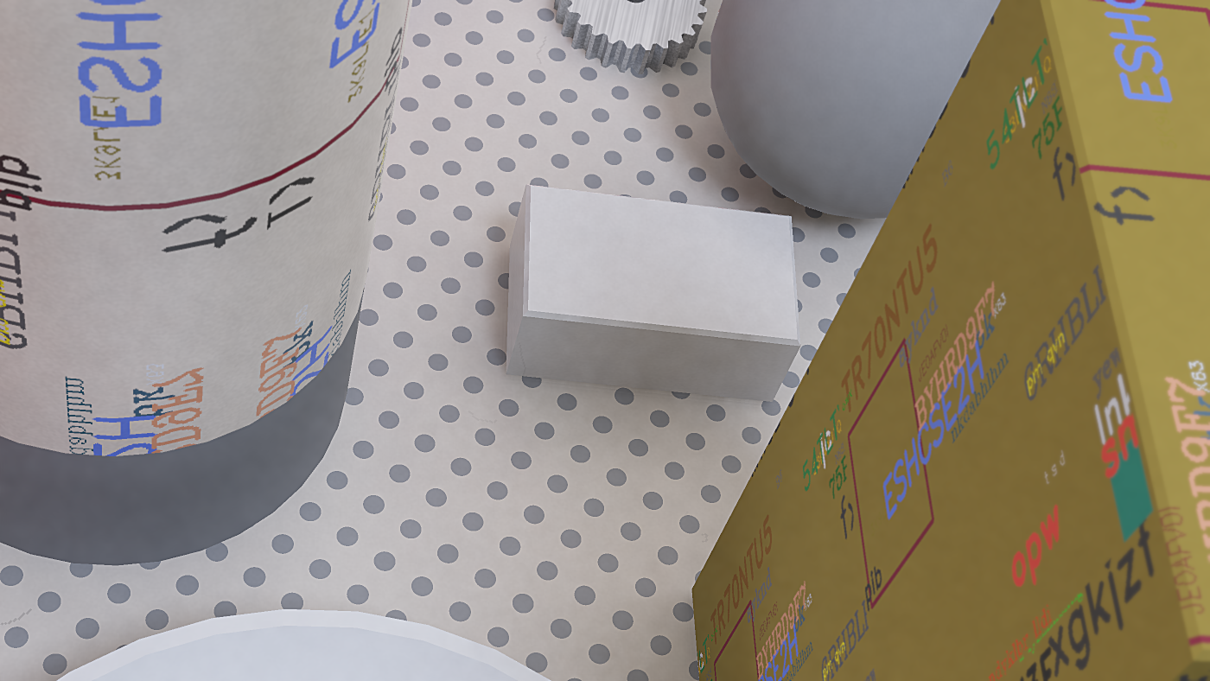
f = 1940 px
the block at pixel 651,295 width (real): 0.04 m
length estimate for the block at pixel 651,295: 0.06 m
the block at pixel 651,295 distance from lens: 0.38 m
